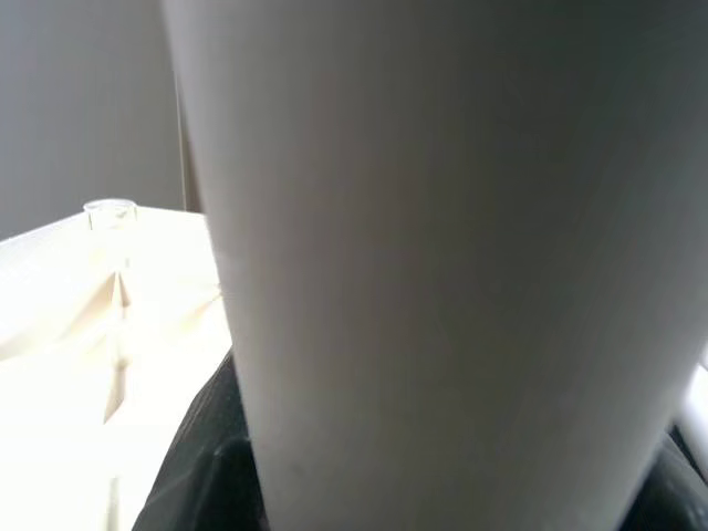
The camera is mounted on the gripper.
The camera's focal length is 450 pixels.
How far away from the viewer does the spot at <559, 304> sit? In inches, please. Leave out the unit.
1.9
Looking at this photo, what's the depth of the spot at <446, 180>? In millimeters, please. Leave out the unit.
44
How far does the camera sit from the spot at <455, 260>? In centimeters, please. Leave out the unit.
4.6
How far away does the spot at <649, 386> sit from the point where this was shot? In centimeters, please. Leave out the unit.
5.6
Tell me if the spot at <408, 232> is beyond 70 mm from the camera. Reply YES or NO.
NO
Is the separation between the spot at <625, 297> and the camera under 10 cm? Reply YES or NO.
YES
